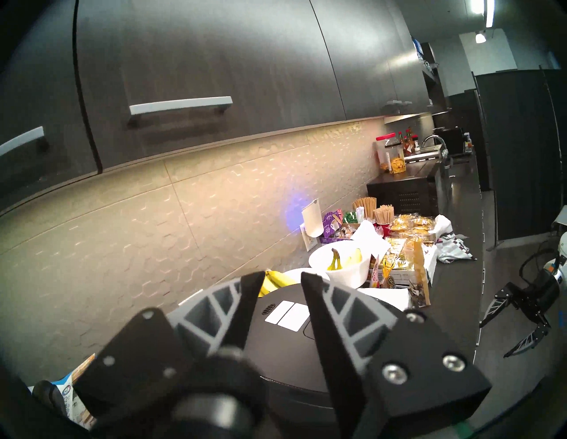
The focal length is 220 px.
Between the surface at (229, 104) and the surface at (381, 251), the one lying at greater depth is the surface at (381, 251).
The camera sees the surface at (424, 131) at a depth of 266.6 cm.
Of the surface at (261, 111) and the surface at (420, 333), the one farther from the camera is the surface at (261, 111).
